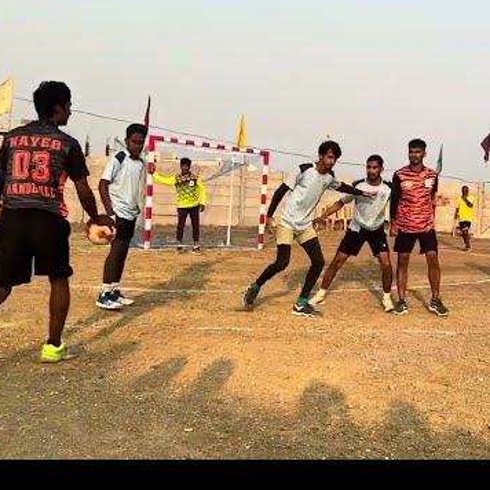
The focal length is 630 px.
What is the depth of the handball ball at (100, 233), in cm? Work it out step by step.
Opposite edges: (86, 233), (114, 233)
Real size ≈ 21.2 cm
Size in pixels = 114 - 86 = 28 px
Distance = focal length * real size / size in pixels = 630 * 21.2 / 28 = 477.0 cm
